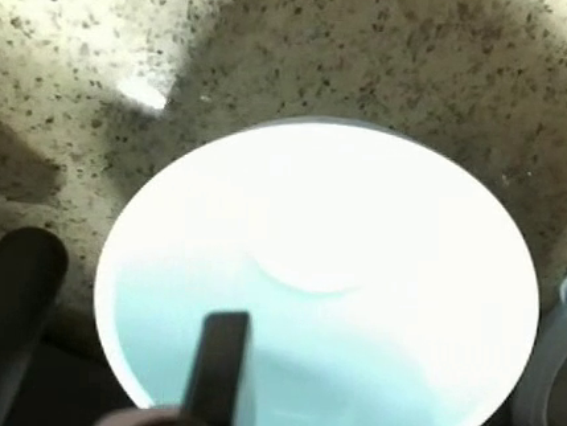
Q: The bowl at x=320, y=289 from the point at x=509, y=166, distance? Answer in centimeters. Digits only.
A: 11.0
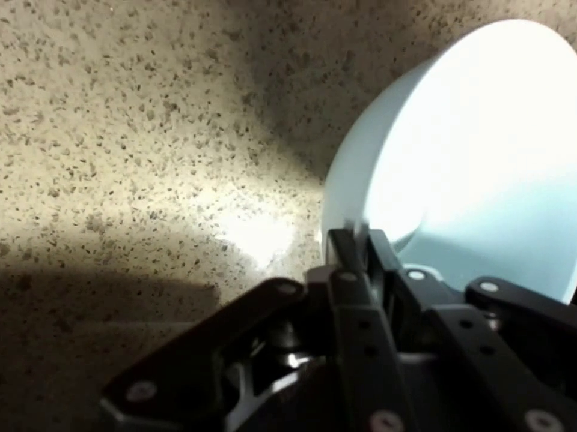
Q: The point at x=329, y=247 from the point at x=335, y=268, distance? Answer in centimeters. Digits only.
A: 2.6
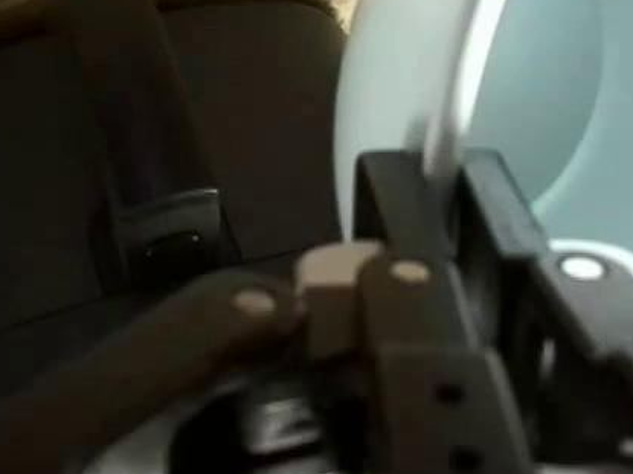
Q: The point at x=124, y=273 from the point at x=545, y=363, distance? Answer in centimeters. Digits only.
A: 26.8
